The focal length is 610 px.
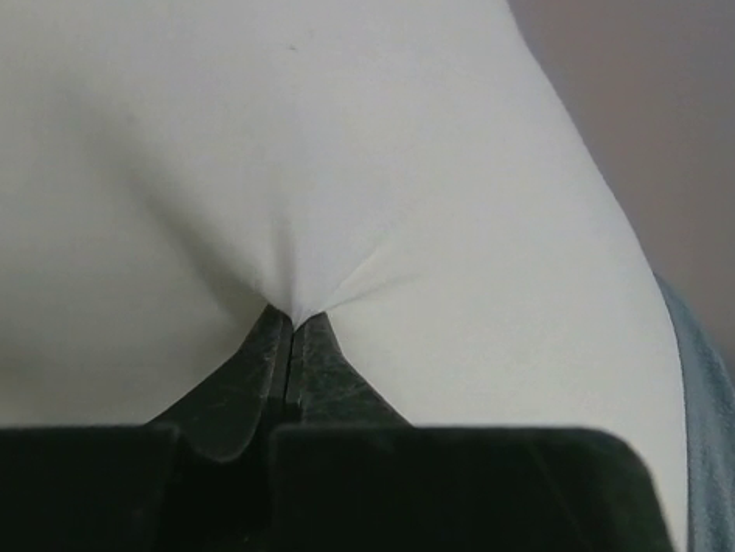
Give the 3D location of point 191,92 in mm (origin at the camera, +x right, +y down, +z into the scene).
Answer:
(-46, -47, 153)

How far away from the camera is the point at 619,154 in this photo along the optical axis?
56.0cm

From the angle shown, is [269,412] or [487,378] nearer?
[269,412]

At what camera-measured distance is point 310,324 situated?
0.128m

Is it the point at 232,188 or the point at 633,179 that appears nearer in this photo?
the point at 232,188

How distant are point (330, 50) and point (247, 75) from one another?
2.4 centimetres

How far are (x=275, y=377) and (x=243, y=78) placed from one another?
0.091 m

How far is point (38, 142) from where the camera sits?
147mm

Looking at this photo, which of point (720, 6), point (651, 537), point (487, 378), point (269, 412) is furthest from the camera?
point (720, 6)

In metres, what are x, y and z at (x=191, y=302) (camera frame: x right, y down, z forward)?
(-0.047, 0.007, 0.161)

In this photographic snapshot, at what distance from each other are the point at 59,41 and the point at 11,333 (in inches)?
3.10

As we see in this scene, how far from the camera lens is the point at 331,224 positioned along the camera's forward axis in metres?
0.156

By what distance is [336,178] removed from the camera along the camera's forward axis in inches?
6.23

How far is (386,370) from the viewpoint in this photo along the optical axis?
0.527 ft

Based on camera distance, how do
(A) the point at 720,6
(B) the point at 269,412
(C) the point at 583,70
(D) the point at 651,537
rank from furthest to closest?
(C) the point at 583,70 → (A) the point at 720,6 → (B) the point at 269,412 → (D) the point at 651,537

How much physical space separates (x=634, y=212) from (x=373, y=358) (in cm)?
52.3

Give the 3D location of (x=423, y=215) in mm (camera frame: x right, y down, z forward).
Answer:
(15, -17, 168)

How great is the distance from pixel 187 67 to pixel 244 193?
0.037 metres

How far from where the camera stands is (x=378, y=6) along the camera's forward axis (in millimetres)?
171

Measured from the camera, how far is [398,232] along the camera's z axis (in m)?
0.164

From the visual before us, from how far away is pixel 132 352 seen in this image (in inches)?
6.50

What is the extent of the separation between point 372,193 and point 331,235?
1.7 cm

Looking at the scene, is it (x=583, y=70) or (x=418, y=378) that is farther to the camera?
(x=583, y=70)
